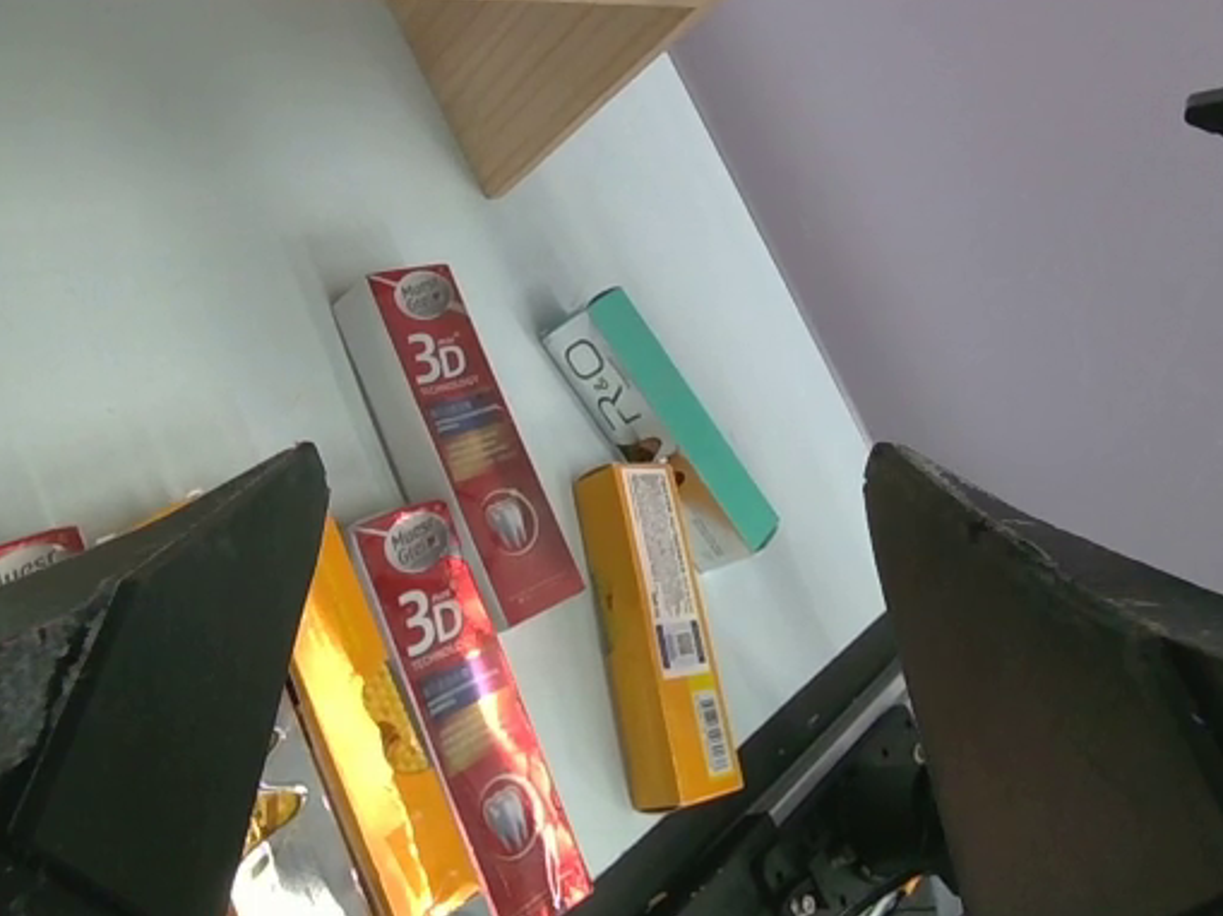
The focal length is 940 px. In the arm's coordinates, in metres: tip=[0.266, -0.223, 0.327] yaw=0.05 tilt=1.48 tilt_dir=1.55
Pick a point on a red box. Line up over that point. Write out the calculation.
Red box: at (462, 691)
Spot straight below the gripper: (85, 750)
Error right in the picture ~ 0.145 m
Error up in the picture ~ 0.037 m
Picture right, in the arm's axes = (cos(yaw), sin(yaw)) = (cos(0.05), sin(0.05)) = (0.999, 0.050)
Picture up, in the arm's axes = (-sin(yaw), cos(yaw)) = (-0.050, 0.999)
Move = error right * picture right + error up * picture up = 0.145 * (0.999, 0.050) + 0.037 * (-0.050, 0.999) = (0.143, 0.044) m
Target = tip + move = (0.266, -0.223) + (0.143, 0.044) = (0.409, -0.179) m
Distance to move = sqrt(0.143**2 + 0.044**2) = 0.150 m
Lined up to begin with (within 0.02 m)? 0.150 >= 0.02, so no
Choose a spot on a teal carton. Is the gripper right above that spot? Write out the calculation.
Teal carton: at (606, 349)
Spot straight below the gripper: (85, 750)
Error right in the picture ~ 0.222 m
Error up in the picture ~ 0.248 m
Picture right, in the arm's axes = (cos(yaw), sin(yaw)) = (cos(0.05), sin(0.05)) = (0.999, 0.050)
Picture up, in the arm's axes = (-sin(yaw), cos(yaw)) = (-0.050, 0.999)
Move = error right * picture right + error up * picture up = 0.222 * (0.999, 0.050) + 0.248 * (-0.050, 0.999) = (0.209, 0.259) m
Target = tip + move = (0.266, -0.223) + (0.209, 0.259) = (0.475, 0.036) m
Distance to move = sqrt(0.209**2 + 0.259**2) = 0.333 m
Lined up (within 0.02 m)? 0.333 >= 0.02, so no
